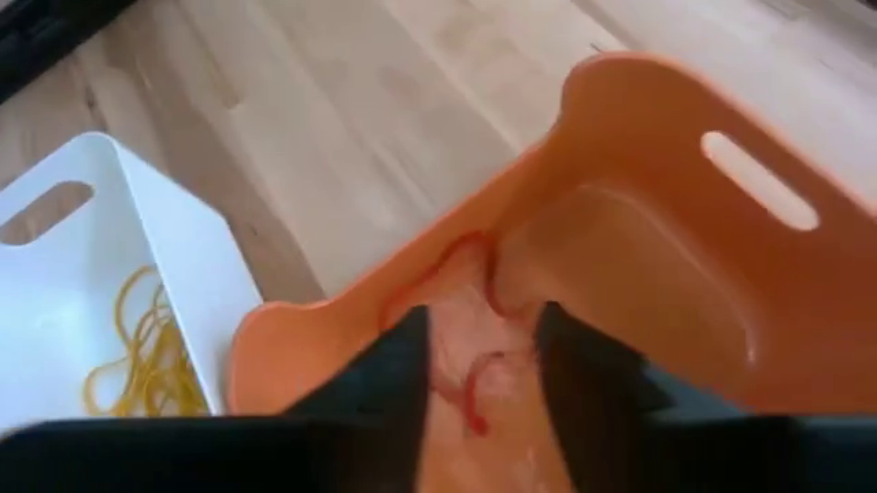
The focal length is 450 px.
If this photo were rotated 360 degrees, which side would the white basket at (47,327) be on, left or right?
left

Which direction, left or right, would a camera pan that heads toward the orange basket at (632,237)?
right

